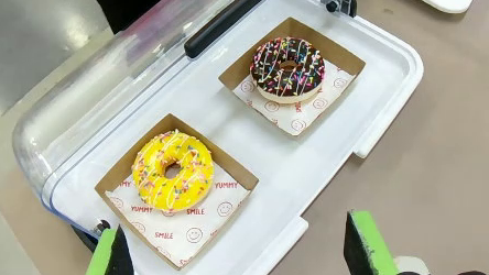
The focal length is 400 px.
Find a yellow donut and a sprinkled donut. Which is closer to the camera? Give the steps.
Yellow donut: pixel (177, 194), depth ≈ 42.2 cm
Sprinkled donut: pixel (288, 65), depth ≈ 48.7 cm
Comparison: 42.2 < 48.7
Closer to the camera: yellow donut
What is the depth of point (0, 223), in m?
1.365
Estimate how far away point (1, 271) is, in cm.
126.0
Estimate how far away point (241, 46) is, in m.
0.559
